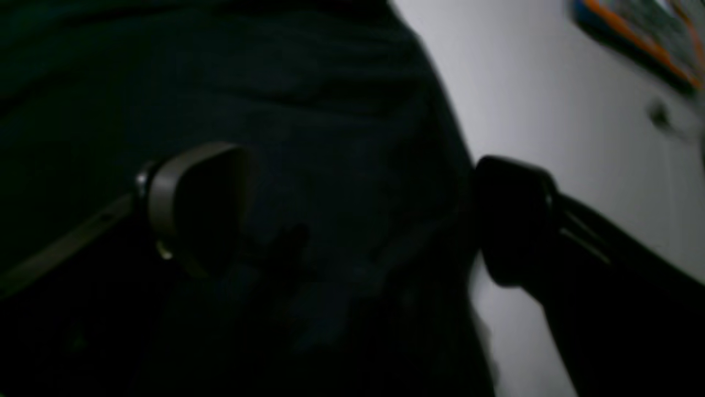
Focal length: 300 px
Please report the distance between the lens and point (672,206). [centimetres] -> Roughly 28.5 centimetres from the viewpoint.
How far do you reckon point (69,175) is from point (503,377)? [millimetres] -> Straight line: 312 millimetres.
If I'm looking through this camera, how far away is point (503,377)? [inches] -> That's 8.6 inches.
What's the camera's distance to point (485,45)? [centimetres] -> Somewhere near 26.3 centimetres.
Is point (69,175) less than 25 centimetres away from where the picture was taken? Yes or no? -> Yes.
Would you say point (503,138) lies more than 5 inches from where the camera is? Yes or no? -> Yes.
